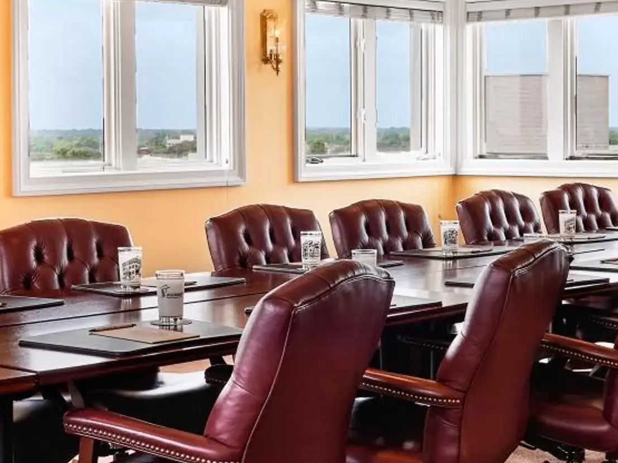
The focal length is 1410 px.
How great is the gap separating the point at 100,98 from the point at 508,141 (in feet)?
11.3

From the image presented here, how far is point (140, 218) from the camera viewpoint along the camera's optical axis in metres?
8.03

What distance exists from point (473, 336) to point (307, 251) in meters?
1.69

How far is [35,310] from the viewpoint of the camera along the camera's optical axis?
3921 mm

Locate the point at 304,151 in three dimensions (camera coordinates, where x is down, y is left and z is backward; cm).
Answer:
(-51, 3, -909)

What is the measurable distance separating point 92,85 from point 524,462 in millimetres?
3799

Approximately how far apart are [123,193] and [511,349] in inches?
191

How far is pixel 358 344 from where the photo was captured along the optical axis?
9.46 ft

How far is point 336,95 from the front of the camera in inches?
378

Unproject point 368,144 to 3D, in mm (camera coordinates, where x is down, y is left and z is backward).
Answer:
(-593, -403, -9824)

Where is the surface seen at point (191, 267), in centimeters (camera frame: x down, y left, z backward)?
(22, 70, -845)

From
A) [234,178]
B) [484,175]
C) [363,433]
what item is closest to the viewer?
[363,433]

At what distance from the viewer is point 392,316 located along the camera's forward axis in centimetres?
382

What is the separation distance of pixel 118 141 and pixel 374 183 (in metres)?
2.20

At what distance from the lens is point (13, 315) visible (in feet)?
12.5

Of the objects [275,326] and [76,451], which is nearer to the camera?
[275,326]

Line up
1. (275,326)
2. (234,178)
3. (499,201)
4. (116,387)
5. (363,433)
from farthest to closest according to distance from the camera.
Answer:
(234,178) > (499,201) > (116,387) > (363,433) > (275,326)

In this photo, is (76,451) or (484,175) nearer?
(76,451)

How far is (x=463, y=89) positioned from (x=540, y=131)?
2.07ft

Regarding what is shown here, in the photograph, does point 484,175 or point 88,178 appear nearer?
point 88,178

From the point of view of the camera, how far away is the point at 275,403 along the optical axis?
8.84ft

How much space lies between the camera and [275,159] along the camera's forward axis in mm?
8897

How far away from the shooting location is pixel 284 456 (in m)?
2.78
